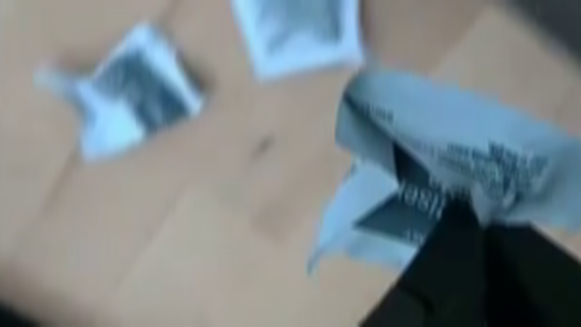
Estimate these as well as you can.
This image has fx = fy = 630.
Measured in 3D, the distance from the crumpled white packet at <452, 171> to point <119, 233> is 8.5 in.
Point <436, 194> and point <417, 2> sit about 4.9 in from each other.
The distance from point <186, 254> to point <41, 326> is 3.4 in.
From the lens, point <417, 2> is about 8.6 in away.
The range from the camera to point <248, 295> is 11.7 in.
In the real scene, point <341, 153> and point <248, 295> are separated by 3.4 in, point to point.
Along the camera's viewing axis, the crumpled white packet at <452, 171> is 4.1 in out.
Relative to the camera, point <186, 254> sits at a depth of 11.5 in.
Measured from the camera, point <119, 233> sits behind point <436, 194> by 7.2 in.
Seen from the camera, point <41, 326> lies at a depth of 12.9 in.
